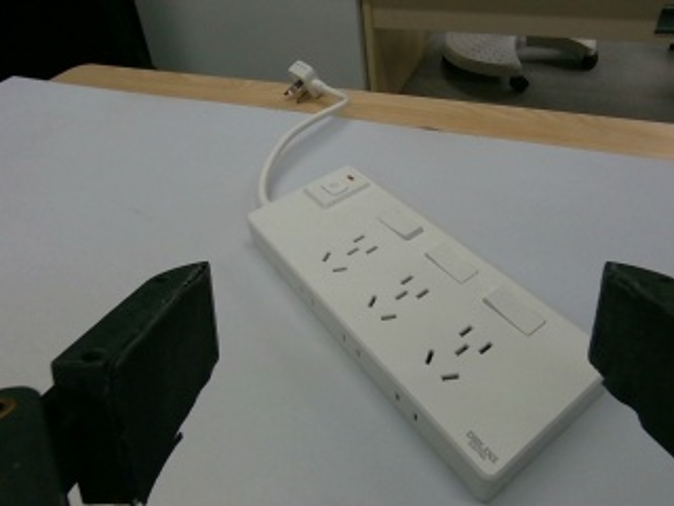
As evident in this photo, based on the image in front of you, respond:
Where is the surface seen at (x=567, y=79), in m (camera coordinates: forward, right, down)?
(1.753, 0.913, -0.687)

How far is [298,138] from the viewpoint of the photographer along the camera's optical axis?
41.3 centimetres

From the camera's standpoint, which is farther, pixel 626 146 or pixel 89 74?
pixel 89 74

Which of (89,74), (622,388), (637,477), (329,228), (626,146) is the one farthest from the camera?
(89,74)

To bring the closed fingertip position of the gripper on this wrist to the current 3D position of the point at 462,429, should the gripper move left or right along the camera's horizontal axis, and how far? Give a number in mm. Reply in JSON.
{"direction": "right", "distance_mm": 37}

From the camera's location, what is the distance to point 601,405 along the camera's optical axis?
0.207 m

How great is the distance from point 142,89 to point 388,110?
32.2 cm

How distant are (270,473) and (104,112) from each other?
0.444 m

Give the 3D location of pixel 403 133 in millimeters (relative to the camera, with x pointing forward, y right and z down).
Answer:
(396, 58, -104)

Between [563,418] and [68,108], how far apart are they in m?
0.566

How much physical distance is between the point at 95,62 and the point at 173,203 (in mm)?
1325

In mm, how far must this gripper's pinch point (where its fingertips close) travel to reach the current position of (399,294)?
129

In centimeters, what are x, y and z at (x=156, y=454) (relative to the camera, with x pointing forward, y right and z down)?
(7.4, -2.9, 3.2)

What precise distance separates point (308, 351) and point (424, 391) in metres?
0.075

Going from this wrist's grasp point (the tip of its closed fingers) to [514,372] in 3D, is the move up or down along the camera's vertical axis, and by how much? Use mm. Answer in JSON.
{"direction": "down", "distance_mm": 44}

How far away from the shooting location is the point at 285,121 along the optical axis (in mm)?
437

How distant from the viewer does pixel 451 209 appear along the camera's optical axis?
319 millimetres

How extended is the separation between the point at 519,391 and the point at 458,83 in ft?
6.038

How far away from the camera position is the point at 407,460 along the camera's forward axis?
0.202 m

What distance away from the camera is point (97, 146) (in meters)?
0.449

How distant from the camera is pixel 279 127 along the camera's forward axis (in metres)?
0.430

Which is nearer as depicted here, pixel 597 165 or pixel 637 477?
pixel 637 477

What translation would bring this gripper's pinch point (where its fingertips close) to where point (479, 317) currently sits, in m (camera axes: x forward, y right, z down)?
(0.109, 0.055, 0.023)

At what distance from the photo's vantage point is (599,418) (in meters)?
0.203

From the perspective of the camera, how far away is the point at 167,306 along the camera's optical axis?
0.257 ft

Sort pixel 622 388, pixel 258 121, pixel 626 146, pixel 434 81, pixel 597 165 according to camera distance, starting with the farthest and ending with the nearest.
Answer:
pixel 434 81, pixel 258 121, pixel 626 146, pixel 597 165, pixel 622 388

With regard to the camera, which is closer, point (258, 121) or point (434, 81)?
point (258, 121)
